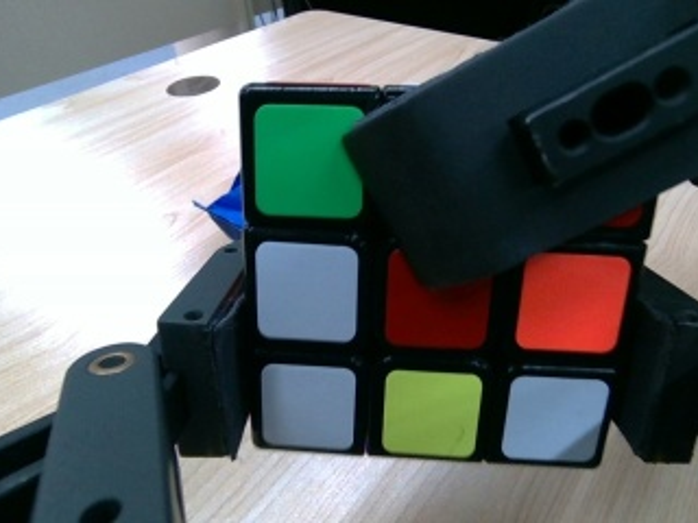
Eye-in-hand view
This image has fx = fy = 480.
> Give me the depth of the point at (583, 445). Give it in inches.
3.0 inches
> Distance of the point at (241, 491) relative to the cube located at (428, 327) in inches?
4.9 inches
> Could you check which is nearer to the camera, the cube located at (428, 327) or the point at (25, 273)?
the cube located at (428, 327)
> Depth reading at the point at (55, 378) in inches?
8.1 inches
> distance camera the point at (408, 288)
Give it in inches.
2.8 inches
